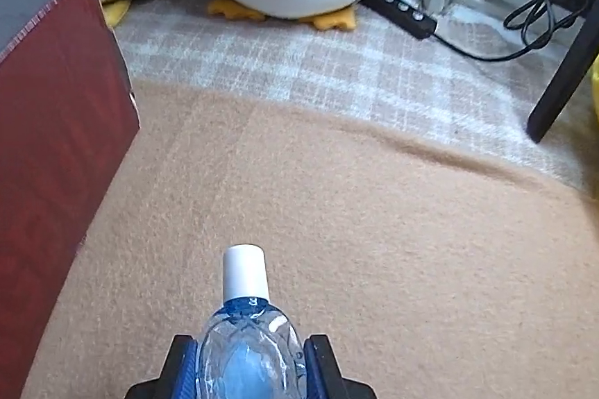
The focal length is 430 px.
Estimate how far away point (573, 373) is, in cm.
15.6
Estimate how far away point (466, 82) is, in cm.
24.6
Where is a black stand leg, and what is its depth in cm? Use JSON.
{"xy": [580, 63], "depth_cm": 18.1}
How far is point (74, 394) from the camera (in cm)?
16.4
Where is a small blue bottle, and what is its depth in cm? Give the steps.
Pixel: (252, 357)
Opposite edges: (201, 340), (298, 340)
Span in the image = 298 - 201 = 97 px
Real span ≈ 2.8 cm
Depth = focal length · real span / span in the image = 430 · 2.8 / 97 = 12.4 cm
